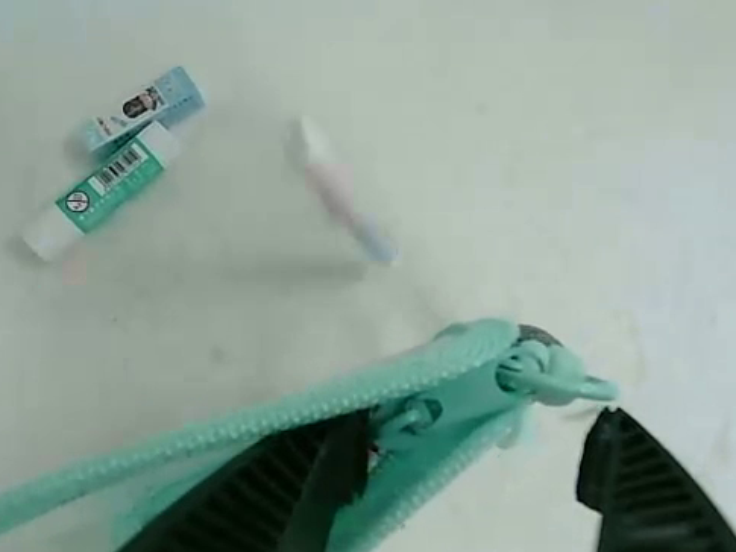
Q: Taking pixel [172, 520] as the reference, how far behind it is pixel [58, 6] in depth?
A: 23.4 centimeters
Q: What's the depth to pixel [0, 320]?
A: 30.7 centimeters
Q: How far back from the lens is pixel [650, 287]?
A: 31.3 centimeters
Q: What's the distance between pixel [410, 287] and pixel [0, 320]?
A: 18.1 centimeters
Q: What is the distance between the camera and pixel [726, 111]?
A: 32.5 centimeters
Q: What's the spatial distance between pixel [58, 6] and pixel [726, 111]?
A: 31.6 centimeters
